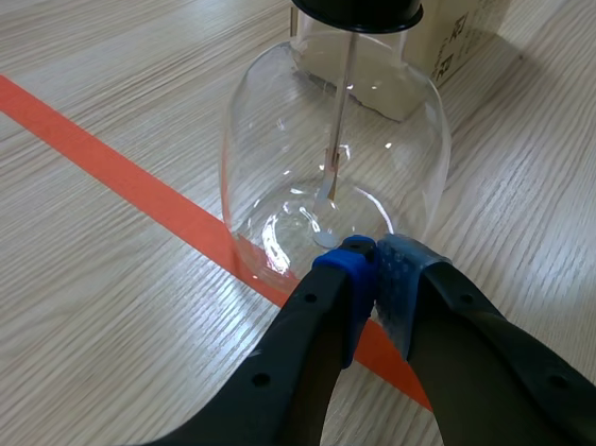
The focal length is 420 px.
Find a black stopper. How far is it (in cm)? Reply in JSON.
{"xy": [355, 2], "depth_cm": 10.9}
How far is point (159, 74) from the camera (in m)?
0.278
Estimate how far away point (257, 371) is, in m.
0.069
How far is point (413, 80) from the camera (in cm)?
13.8
